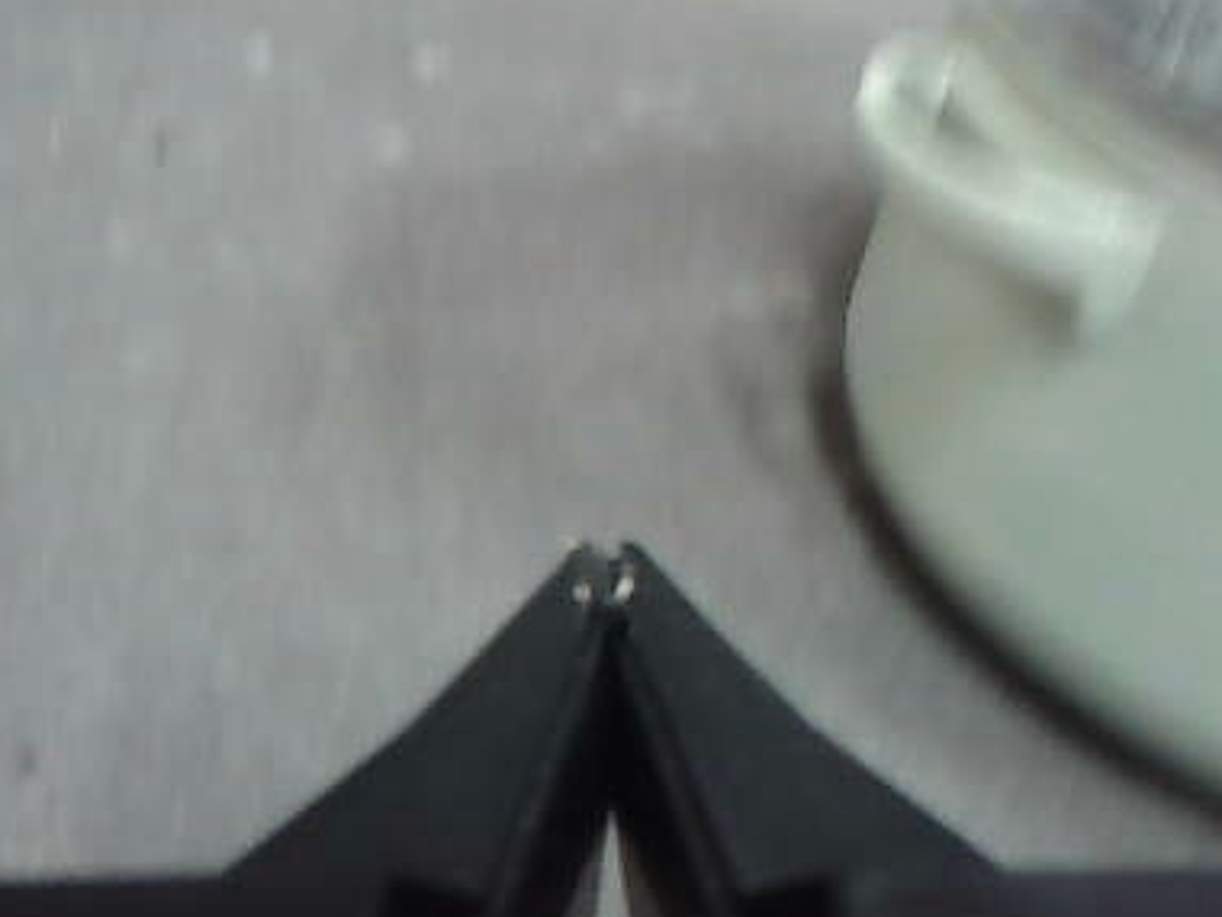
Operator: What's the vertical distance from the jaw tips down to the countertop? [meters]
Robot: 0.150 meters
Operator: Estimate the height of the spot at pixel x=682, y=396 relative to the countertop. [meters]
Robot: 0.000 meters
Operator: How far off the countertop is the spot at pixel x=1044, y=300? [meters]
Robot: 0.100 meters
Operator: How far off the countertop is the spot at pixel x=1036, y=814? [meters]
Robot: 0.000 meters
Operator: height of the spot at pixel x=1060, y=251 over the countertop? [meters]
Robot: 0.117 meters
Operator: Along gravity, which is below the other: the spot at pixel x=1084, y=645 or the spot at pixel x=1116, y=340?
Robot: the spot at pixel x=1084, y=645
